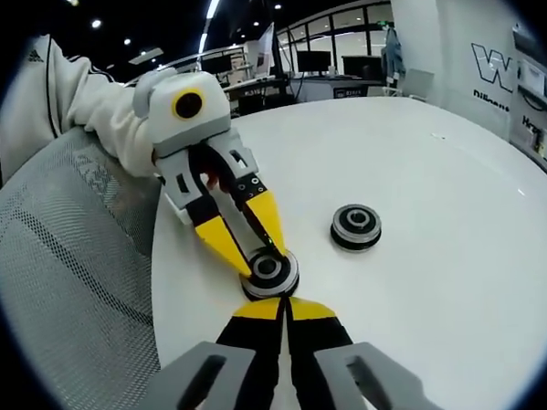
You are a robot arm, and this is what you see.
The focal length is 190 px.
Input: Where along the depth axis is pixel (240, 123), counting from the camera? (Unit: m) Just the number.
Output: 0.507
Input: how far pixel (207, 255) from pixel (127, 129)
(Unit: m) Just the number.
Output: 0.202
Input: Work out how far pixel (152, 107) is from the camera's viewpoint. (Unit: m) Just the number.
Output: 0.117
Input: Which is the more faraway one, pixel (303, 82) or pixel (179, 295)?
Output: pixel (303, 82)
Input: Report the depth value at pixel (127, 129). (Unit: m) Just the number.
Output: 0.190
